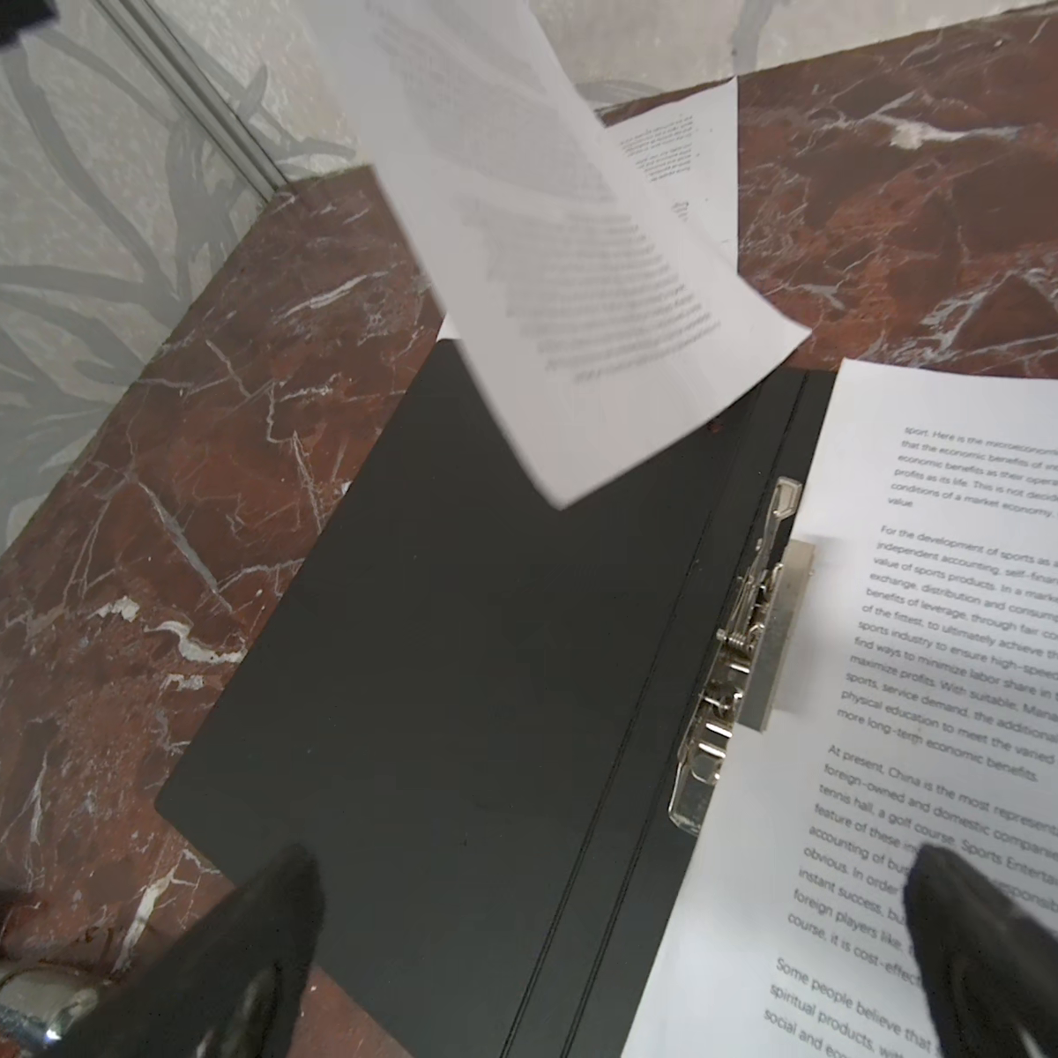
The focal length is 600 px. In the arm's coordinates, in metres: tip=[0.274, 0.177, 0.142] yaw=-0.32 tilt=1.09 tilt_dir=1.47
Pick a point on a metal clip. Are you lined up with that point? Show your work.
Metal clip: pixel (755, 629)
Where the gripper would land if it went straight down: (748, 913)
Offset right in the picture ≈ 0.016 m
Offset up in the picture ≈ 0.088 m
Picture right, in the arm's axes = (cos(yaw), sin(yaw)) = (cos(-0.32), sin(-0.32)) = (0.949, -0.315)
Picture up, in the arm's axes = (-sin(yaw), cos(yaw)) = (0.315, 0.949)
Move = offset right × picture right + offset up × picture up = 0.016 × (0.949, -0.315) + 0.088 × (0.315, 0.949) = (0.043, 0.078) m
Target = tip + move = (0.274, 0.177) + (0.043, 0.078) = (0.317, 0.255) m
Length of the move = √(0.043² + 0.078²) = 0.089 m
Lined up (within 0.02 m)? 0.089 ≥ 0.02, so no
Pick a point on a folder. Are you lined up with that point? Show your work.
Folder: pixel (508, 666)
Where the gripper would land if it went straight down: (748, 913)
Offset right in the picture ≈ -0.098 m
Offset up in the picture ≈ 0.094 m
Picture right, in the arm's axes = (cos(yaw), sin(yaw)) = (cos(-0.32), sin(-0.32)) = (0.949, -0.315)
Picture up, in the arm's axes = (-sin(yaw), cos(yaw)) = (0.315, 0.949)
Move = offset right × picture right + offset up × picture up = -0.098 × (0.949, -0.315) + 0.094 × (0.315, 0.949) = (-0.063, 0.120) m
Target = tip + move = (0.274, 0.177) + (-0.063, 0.120) = (0.211, 0.297) m
Length of the move = √((-0.063)² + 0.120²) = 0.136 m
Lined up (within 0.02 m)? 0.136 ≥ 0.02, so no
